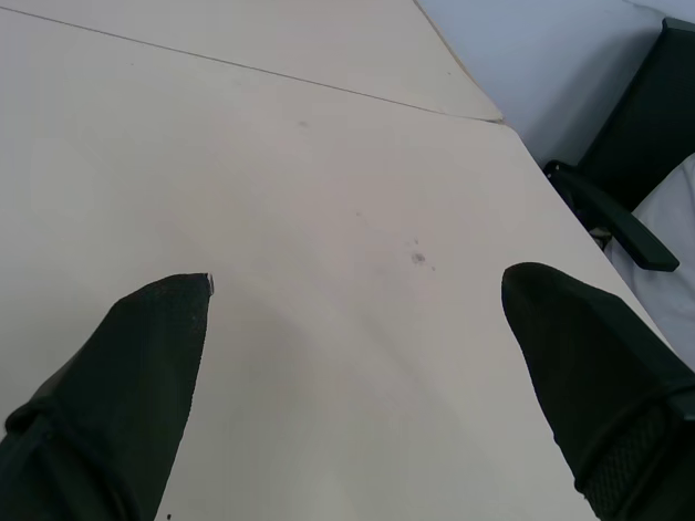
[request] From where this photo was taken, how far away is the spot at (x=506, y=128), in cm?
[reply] I'd estimate 40.5cm.
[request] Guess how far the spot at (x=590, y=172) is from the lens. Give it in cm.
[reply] Roughly 86.8cm from the viewpoint.
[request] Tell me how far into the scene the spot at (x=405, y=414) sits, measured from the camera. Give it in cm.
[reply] The camera is 14.7cm from the spot at (x=405, y=414).
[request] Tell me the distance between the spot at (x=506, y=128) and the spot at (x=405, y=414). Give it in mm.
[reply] 336mm or so.
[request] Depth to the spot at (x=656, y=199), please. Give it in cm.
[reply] The camera is 80.3cm from the spot at (x=656, y=199).
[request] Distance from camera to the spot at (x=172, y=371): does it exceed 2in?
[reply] Yes
